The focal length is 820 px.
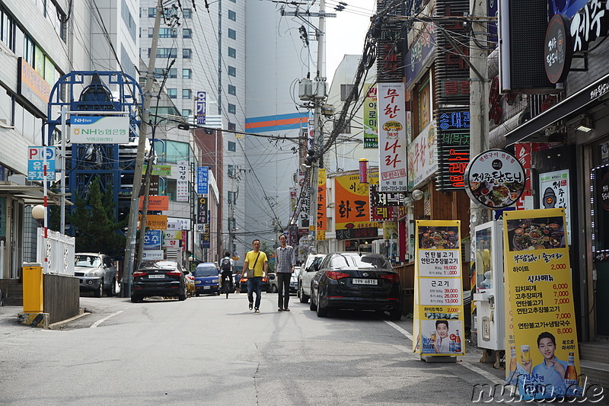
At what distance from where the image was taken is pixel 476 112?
13039 mm

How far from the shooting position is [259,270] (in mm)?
19375

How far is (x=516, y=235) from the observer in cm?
837

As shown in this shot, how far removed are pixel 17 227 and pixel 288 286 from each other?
14516 millimetres

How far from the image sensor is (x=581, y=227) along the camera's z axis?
448 inches

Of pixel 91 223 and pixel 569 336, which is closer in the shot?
pixel 569 336

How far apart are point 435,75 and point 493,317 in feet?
35.1

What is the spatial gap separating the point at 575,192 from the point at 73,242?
12.4m

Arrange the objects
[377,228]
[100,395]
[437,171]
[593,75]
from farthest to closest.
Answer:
1. [377,228]
2. [437,171]
3. [593,75]
4. [100,395]

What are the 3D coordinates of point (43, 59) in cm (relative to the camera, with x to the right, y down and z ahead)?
(-1071, -588, 3375)

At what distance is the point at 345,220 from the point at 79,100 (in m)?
18.3

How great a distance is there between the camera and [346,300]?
17297 mm

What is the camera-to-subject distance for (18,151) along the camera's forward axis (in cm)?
2939

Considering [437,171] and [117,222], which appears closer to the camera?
[437,171]

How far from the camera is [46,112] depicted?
33.6 m

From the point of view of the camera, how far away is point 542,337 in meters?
7.97

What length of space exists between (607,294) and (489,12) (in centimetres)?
765

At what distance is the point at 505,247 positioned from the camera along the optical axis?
27.4 feet

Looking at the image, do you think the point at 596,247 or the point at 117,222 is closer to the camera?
the point at 596,247

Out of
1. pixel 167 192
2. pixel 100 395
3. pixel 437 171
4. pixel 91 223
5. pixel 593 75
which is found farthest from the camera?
pixel 167 192

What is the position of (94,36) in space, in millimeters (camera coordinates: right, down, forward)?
(-12547, -9938, 49000)

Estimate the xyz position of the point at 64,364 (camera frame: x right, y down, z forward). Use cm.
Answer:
(-287, 193, 981)

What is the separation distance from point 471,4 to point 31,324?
987 centimetres
